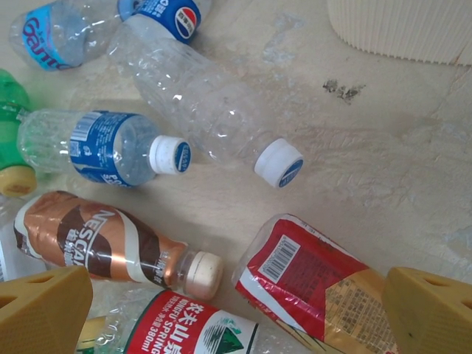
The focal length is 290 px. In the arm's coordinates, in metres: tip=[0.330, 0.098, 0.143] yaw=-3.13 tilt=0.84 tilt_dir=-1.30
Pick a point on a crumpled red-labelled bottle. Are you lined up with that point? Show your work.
Crumpled red-labelled bottle: at (310, 284)
Spot straight below the gripper: (272, 279)
Gap right in the image ≈ 0.019 m
Gap up in the image ≈ -0.002 m
Image right, in the arm's axes = (cos(yaw), sin(yaw)) = (cos(-3.13), sin(-3.13)) = (-1.000, -0.012)
Image up, in the arm's axes = (-sin(yaw), cos(yaw)) = (0.012, -1.000)
Move = gap right · image right + gap up · image up = 0.019 · (-1.000, -0.012) + (-0.002) · (0.012, -1.000) = (-0.019, 0.002) m
New position = tip + move = (0.330, 0.098) + (-0.019, 0.002) = (0.311, 0.100) m
Length of the move = √((-0.019)² + 0.002²) = 0.019 m
Lined up (within 0.02 m)? 0.019 < 0.02, so yes
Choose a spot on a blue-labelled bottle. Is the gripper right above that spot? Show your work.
Blue-labelled bottle: at (103, 147)
Spot straight below the gripper: (272, 279)
Gap right in the image ≈ -0.126 m
Gap up in the image ≈ 0.094 m
Image right, in the arm's axes = (cos(yaw), sin(yaw)) = (cos(-3.13), sin(-3.13)) = (-1.000, -0.012)
Image up, in the arm's axes = (-sin(yaw), cos(yaw)) = (0.012, -1.000)
Move = gap right · image right + gap up · image up = -0.126 · (-1.000, -0.012) + 0.094 · (0.012, -1.000) = (0.127, -0.092) m
New position = tip + move = (0.330, 0.098) + (0.127, -0.092) = (0.457, 0.006) m
Length of the move = √(0.127² + (-0.092)²) = 0.157 m
Lined up (within 0.02 m)? 0.157 ≥ 0.02, so no
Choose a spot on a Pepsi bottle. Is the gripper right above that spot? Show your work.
Pepsi bottle: at (173, 15)
Spot straight below the gripper: (272, 279)
Gap right in the image ≈ -0.082 m
Gap up in the image ≈ 0.226 m
Image right, in the arm's axes = (cos(yaw), sin(yaw)) = (cos(-3.13), sin(-3.13)) = (-1.000, -0.012)
Image up, in the arm's axes = (-sin(yaw), cos(yaw)) = (0.012, -1.000)
Move = gap right · image right + gap up · image up = -0.082 · (-1.000, -0.012) + 0.226 · (0.012, -1.000) = (0.085, -0.225) m
New position = tip + move = (0.330, 0.098) + (0.085, -0.225) = (0.415, -0.127) m
Length of the move = √(0.085² + (-0.225)²) = 0.241 m
Lined up (within 0.02 m)? 0.241 ≥ 0.02, so no
